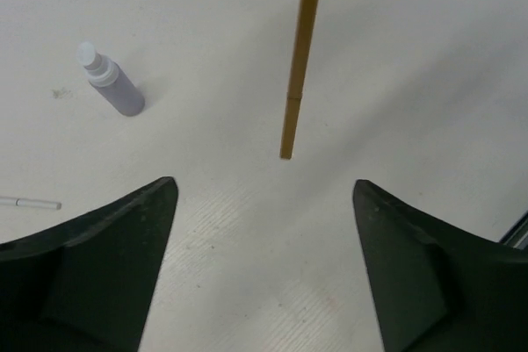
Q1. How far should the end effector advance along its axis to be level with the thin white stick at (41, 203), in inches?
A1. 3.7in

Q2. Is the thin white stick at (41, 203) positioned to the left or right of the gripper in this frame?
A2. left

